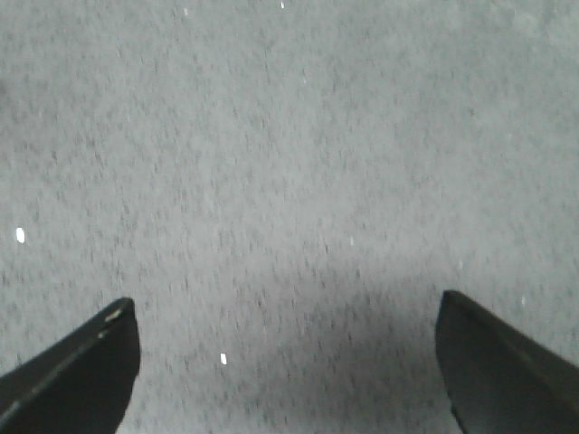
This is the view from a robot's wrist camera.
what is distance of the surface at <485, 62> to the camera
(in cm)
39.1 cm.

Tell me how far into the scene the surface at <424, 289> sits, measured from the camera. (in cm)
30.2 cm.

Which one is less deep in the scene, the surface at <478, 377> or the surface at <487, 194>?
The surface at <478, 377>.

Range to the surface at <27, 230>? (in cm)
29.5 cm.

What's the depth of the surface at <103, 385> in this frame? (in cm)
9.4 cm.

